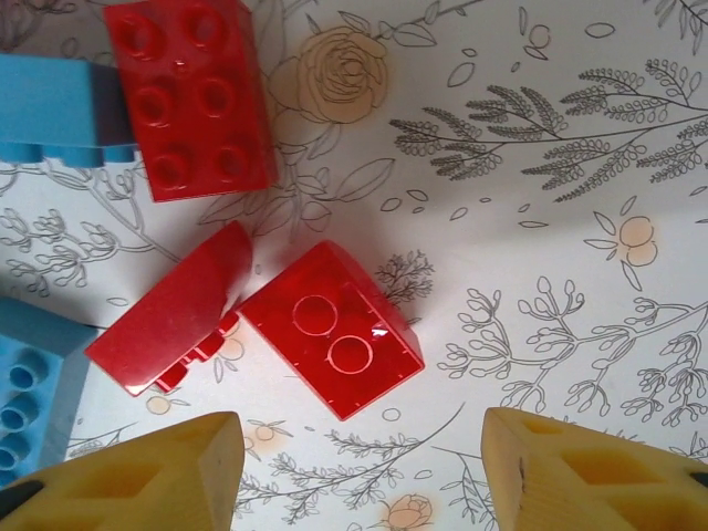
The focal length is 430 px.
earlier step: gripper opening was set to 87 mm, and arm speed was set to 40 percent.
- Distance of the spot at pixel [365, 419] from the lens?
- Around 15.9 cm.
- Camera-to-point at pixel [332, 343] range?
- Around 12.3 cm.
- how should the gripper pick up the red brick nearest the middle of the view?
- turn the fingers to line up with two opposite flat sides, then close gently and lift straight up.
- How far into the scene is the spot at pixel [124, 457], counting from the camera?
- Around 7.1 cm.
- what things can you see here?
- there are three red toy bricks, two blue toy bricks and a pair of yellow gripper fingers on a surface with a botanical print.
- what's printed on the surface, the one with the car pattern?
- it's flowers and leafy branches, not cars.
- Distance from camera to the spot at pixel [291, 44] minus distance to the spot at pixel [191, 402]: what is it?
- Around -3.6 cm.
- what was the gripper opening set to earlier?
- the gripper opening was set to 87 mm.
